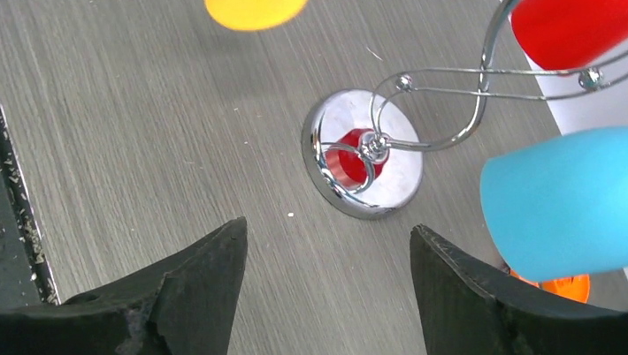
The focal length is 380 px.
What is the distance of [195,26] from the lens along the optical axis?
38.4 cm

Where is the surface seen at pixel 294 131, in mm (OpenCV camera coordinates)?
(-20, -47, 396)

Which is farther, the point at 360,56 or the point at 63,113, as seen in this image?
the point at 360,56

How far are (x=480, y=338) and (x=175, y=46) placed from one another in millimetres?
370

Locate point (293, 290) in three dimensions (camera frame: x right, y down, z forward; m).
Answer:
(-0.019, 0.103, 0.346)

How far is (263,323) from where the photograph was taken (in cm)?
32.7

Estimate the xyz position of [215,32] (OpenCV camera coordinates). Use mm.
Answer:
(-98, -146, 391)

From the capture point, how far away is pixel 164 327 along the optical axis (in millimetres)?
80

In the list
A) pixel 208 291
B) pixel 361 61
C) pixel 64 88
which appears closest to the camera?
pixel 208 291

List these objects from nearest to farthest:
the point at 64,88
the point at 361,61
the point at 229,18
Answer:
1. the point at 229,18
2. the point at 64,88
3. the point at 361,61

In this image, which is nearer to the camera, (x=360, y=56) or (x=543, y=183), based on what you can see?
(x=543, y=183)

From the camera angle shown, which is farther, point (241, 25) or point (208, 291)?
point (241, 25)

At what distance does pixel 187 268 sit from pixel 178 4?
0.359 meters

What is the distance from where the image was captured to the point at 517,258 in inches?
8.29

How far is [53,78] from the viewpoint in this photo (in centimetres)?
31.5

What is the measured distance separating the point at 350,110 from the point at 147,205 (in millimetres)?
219

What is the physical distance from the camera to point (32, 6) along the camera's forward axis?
1.066ft

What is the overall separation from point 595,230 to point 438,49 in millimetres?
419

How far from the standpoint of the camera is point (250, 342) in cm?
31.8

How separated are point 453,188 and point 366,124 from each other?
150mm

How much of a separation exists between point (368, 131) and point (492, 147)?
0.750 feet

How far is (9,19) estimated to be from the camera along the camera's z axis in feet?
1.032

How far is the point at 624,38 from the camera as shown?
0.916 feet
